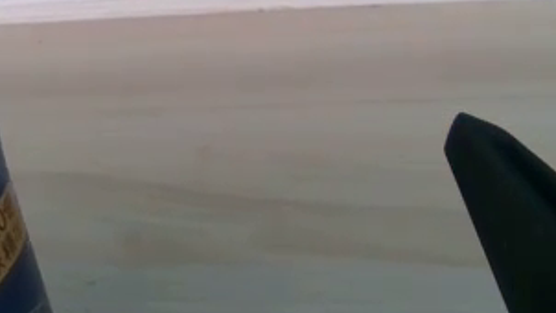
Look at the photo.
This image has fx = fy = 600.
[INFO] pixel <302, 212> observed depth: 0.240 meters.
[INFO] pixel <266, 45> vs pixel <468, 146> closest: Pixel <468, 146>.
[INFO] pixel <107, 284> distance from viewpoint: 0.203 meters.
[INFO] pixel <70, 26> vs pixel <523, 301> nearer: Pixel <523, 301>.
